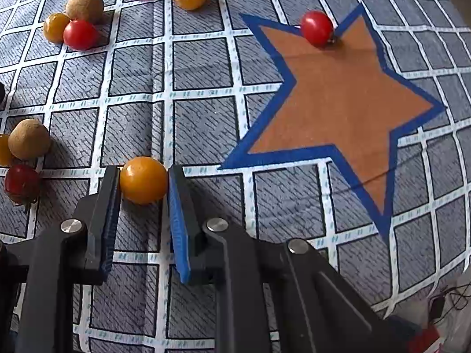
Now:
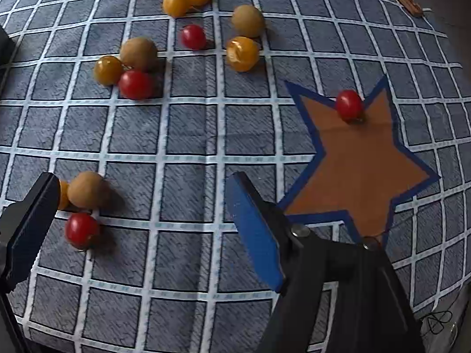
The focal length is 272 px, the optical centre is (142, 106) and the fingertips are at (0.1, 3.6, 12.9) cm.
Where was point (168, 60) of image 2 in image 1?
[116, 11]
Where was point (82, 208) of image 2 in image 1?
[24, 160]
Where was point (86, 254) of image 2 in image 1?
[29, 212]
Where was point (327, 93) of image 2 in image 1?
[290, 21]
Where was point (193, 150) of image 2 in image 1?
[138, 89]
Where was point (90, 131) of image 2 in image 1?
[38, 87]
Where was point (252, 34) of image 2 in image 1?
out of view
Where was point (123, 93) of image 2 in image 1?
[69, 45]
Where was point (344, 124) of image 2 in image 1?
[315, 50]
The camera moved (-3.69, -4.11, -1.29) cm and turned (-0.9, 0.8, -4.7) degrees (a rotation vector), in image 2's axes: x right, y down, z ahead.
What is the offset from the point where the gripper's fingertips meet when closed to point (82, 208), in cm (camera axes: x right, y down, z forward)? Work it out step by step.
Match in image 1: (24, 160)
Lens distortion: too large to triangulate
Depth by eye ≈ 15.7 cm
Right of the camera ≈ -3.7 cm
Down from the camera ≈ 6.3 cm
Offset = (right, down, depth) - fingertips = (-3.7, 6.3, 15.7) - (0.1, 3.6, 12.9) = (-3.8, 2.7, 2.8) cm
Would the fingertips close on that exact spot? no
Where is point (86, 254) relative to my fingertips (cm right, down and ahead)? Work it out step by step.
Match in image 1: (29, 212)
Lens distortion: too large to triangulate
Depth by eye ≈ 15.3 cm
Right of the camera ≈ -3.6 cm
Down from the camera ≈ 9.5 cm
Offset = (right, down, depth) - fingertips = (-3.6, 9.5, 15.3) - (0.1, 3.6, 12.9) = (-3.7, 5.9, 2.4) cm
Would the fingertips close on that exact spot? no
